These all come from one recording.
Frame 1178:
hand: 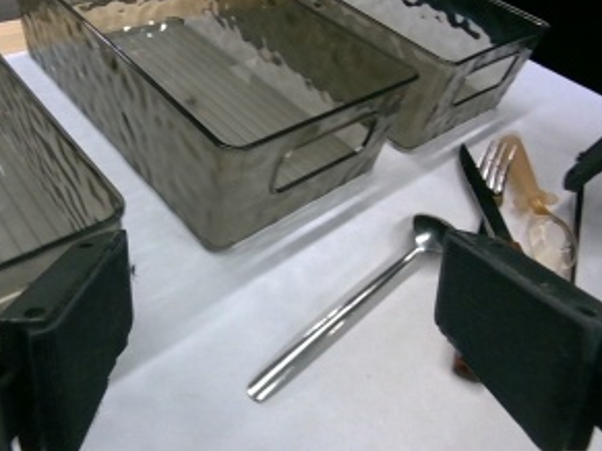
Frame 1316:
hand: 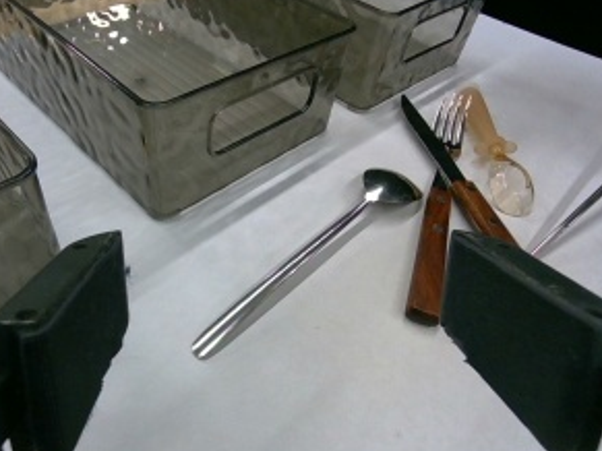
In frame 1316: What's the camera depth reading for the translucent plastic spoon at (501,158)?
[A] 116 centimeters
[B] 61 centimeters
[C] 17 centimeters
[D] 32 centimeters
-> D
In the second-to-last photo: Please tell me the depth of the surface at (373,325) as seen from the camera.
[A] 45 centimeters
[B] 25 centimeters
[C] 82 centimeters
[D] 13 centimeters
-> B
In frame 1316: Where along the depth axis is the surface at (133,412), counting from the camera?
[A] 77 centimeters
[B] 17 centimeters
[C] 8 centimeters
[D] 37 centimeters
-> B
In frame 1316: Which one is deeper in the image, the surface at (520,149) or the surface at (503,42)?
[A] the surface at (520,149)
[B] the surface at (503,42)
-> B
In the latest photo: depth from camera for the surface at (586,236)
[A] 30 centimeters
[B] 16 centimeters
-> A
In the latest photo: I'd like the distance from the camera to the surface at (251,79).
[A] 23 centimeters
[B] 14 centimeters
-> A
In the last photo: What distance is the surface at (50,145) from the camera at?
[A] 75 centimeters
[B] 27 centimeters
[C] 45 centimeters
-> B
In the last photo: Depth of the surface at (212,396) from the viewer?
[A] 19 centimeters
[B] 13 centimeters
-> A
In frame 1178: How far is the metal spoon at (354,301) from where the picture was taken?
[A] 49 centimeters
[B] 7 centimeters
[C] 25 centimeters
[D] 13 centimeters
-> C
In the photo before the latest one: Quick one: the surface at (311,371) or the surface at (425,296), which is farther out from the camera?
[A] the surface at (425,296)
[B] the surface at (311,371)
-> A
